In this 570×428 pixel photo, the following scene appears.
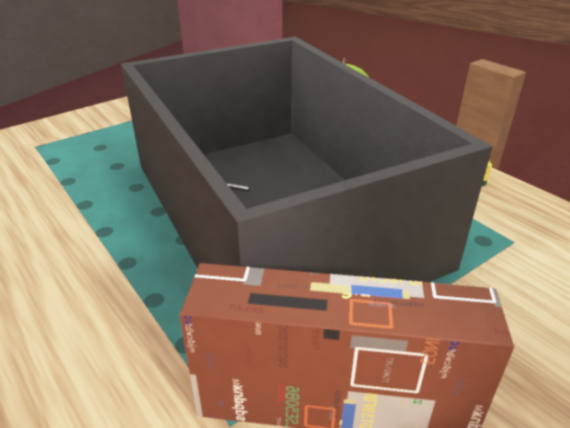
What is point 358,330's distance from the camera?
0.831ft

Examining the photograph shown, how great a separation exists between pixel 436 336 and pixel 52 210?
40.5 cm

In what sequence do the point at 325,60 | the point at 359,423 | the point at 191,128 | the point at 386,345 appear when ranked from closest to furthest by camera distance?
the point at 386,345 → the point at 359,423 → the point at 325,60 → the point at 191,128

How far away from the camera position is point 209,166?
337 millimetres

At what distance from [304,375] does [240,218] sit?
0.315 feet

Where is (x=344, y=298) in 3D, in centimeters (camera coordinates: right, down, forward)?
(3.2, 4.6, 27.1)

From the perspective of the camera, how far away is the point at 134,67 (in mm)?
493

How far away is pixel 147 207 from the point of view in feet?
1.662

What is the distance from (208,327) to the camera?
10.46 inches

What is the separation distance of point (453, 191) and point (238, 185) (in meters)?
0.243

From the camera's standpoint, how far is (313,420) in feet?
0.997

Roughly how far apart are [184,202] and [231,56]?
0.214 m

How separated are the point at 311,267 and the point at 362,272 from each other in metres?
0.050

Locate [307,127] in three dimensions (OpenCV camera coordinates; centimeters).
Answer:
(2.7, -10.2, 58.9)

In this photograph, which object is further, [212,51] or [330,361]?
[212,51]

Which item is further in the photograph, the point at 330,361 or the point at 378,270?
the point at 378,270

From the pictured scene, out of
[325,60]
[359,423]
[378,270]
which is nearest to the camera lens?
[359,423]

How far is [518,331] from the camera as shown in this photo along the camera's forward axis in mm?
376

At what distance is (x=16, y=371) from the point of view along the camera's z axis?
34.7 cm

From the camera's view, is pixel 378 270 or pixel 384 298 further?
pixel 378 270

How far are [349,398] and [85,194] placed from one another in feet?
1.202

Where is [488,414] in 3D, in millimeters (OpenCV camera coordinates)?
(131, 129, 321)

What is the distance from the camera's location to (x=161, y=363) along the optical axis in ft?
1.156
